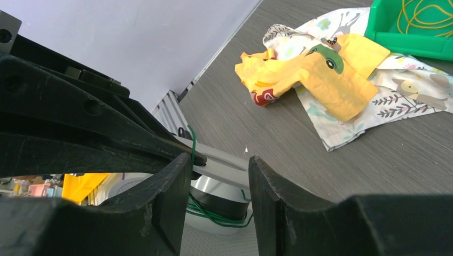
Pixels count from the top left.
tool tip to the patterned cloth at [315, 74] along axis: 22.1 cm
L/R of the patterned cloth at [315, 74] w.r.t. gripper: Right
